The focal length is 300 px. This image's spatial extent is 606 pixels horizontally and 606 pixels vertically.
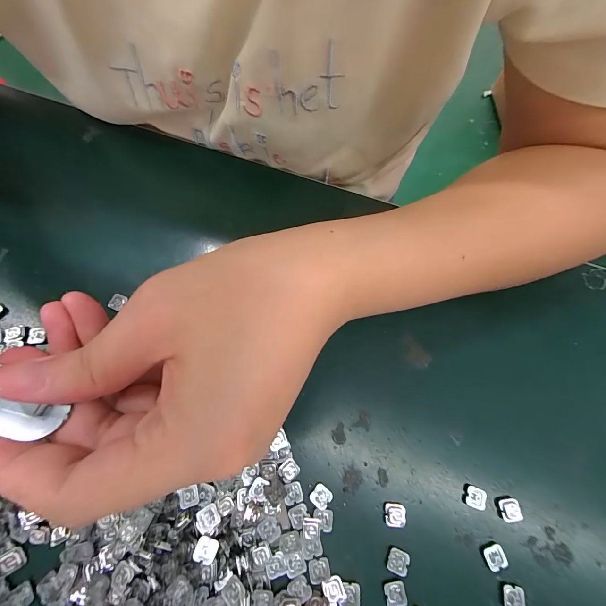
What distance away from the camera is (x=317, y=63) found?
153 mm

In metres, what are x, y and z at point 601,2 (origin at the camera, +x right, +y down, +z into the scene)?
(0.116, -0.116, 0.115)

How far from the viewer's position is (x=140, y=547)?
143 mm

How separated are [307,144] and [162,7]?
0.101 m

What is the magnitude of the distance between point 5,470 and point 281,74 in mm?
197

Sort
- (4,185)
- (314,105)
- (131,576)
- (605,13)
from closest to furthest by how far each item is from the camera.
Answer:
(605,13)
(131,576)
(314,105)
(4,185)

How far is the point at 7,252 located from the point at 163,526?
0.205m

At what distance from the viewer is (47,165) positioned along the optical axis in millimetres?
231

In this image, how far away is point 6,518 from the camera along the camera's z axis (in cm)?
14.9

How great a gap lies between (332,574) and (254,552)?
40 millimetres

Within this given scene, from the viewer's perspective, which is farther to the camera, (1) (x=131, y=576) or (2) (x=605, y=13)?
(1) (x=131, y=576)

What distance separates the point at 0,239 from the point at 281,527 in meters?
0.260

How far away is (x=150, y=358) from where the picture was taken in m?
0.093

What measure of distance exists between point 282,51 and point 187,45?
2.39 inches

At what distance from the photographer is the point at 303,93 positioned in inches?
6.52

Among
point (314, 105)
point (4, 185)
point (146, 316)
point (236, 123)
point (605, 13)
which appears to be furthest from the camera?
point (4, 185)

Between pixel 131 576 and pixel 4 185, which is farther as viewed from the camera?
pixel 4 185

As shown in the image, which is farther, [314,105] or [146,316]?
[314,105]

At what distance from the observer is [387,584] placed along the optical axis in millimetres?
147

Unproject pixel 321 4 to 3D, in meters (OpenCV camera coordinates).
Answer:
(0.008, -0.135, 0.135)

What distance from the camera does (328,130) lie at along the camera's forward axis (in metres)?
0.184

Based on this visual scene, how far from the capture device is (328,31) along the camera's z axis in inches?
5.60

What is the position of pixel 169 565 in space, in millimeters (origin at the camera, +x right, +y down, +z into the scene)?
(-63, 124, 141)
